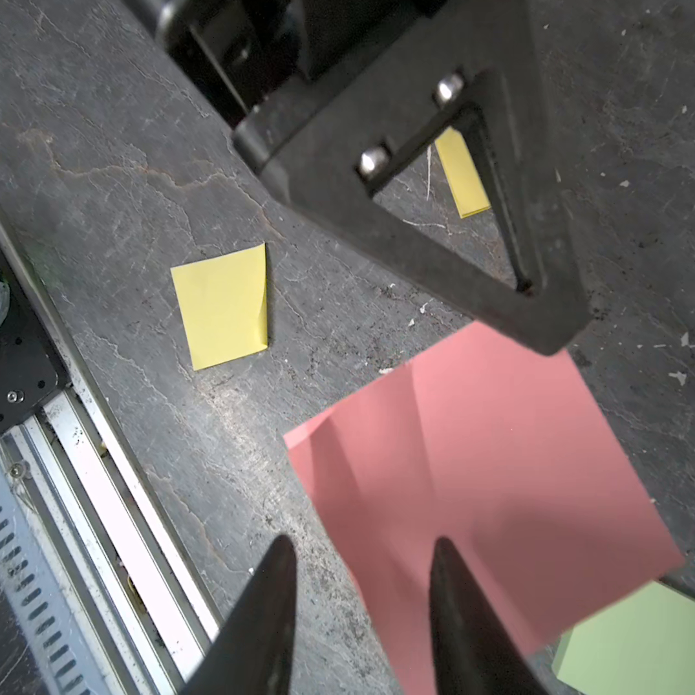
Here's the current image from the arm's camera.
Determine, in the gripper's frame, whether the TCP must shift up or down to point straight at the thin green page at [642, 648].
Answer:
Down.
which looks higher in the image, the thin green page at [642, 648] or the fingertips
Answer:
The fingertips.
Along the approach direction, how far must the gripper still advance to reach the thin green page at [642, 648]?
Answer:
9.4 centimeters.
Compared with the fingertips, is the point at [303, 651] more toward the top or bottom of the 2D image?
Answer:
Bottom.
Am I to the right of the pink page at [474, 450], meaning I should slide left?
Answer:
No.
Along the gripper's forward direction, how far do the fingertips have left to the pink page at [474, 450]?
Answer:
2.2 centimeters.
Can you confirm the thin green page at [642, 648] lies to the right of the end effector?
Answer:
Yes.
